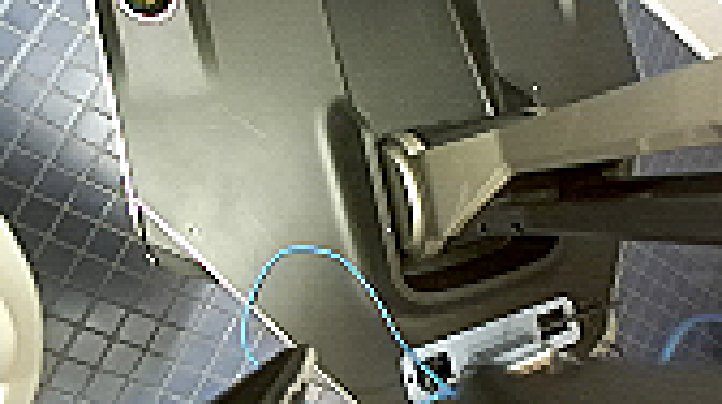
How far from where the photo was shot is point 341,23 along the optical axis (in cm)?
44.4

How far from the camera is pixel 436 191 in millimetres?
315

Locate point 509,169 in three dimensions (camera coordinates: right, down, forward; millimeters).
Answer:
(97, -27, 244)

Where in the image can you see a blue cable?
(298,247)

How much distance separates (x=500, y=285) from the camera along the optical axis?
1.438 ft

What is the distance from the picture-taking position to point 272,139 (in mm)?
380

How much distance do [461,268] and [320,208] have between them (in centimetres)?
18.2

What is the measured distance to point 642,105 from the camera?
0.17 m

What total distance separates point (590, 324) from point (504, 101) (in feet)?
0.97

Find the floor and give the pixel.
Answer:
(66, 217)

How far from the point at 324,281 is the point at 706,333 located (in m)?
1.22

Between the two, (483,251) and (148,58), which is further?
(483,251)

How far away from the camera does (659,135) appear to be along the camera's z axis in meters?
0.16

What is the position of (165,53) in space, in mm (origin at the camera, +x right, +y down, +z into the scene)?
(-177, -149, 358)

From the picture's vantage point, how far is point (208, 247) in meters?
0.36

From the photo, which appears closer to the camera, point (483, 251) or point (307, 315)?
point (307, 315)

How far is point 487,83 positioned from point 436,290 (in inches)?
10.79

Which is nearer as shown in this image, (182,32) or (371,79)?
(182,32)

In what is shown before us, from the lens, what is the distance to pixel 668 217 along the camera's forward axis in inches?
6.97
